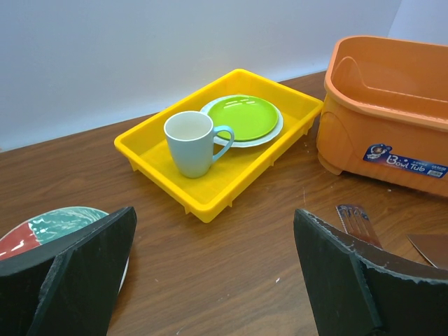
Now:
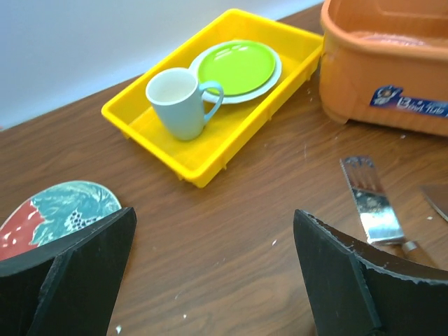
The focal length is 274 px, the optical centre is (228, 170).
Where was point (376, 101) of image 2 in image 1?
[368, 157]
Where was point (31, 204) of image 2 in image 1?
[28, 226]
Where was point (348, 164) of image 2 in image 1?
[343, 210]
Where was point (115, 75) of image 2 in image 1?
[124, 112]
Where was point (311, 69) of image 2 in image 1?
[309, 126]
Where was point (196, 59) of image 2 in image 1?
[205, 107]
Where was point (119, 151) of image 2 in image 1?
[124, 182]
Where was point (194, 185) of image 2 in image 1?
[199, 219]
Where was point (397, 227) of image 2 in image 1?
hidden
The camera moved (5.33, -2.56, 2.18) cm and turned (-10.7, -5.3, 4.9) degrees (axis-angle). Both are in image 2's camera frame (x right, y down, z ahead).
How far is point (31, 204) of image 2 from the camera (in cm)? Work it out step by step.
Same point in image 1: (28, 226)
Lens distortion: small
Corrected for the turn = (28, 226) rotated by (10.7, 5.3, -4.9) degrees = (72, 187)
Parallax in x = 72 - 31 = 41 px
Pixels from centre = 72 - 228 = -156 px
Depth = (focal length * move right - pixels from centre * move ahead) / parallax = (274 * 5.33 - (-156) * 2.18) / 41 = (1460.42 - (-340.08)) / 41 = 1800.5 / 41 = 43.9 cm
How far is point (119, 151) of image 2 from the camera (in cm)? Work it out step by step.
Same point in image 1: (124, 182)
Lens distortion: small
Corrected for the turn = (124, 182) rotated by (10.7, 5.3, -4.9) degrees = (151, 139)
Parallax in x = 151 - 119 = 32 px
Pixels from centre = 151 - 228 = -77 px
Depth = (focal length * move right - pixels from centre * move ahead) / parallax = (274 * 5.33 - (-77) * 2.18) / 32 = (1460.42 - (-167.86)) / 32 = 1628.28 / 32 = 50.9 cm
